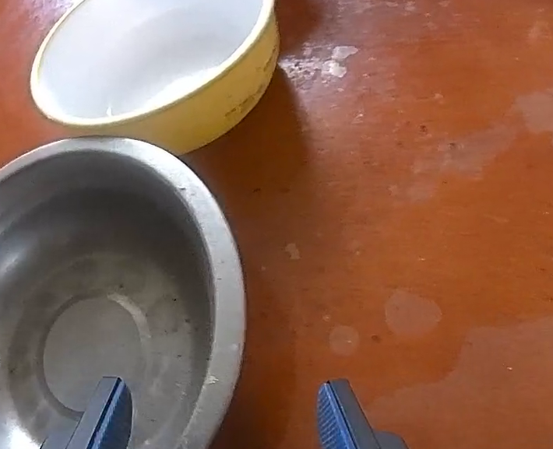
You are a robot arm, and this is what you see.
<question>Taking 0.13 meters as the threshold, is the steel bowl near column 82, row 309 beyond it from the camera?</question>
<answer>Yes.</answer>
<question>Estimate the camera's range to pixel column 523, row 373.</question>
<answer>Close to 0.142 meters.</answer>
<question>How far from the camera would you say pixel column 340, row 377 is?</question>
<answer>It's about 0.155 meters away.</answer>
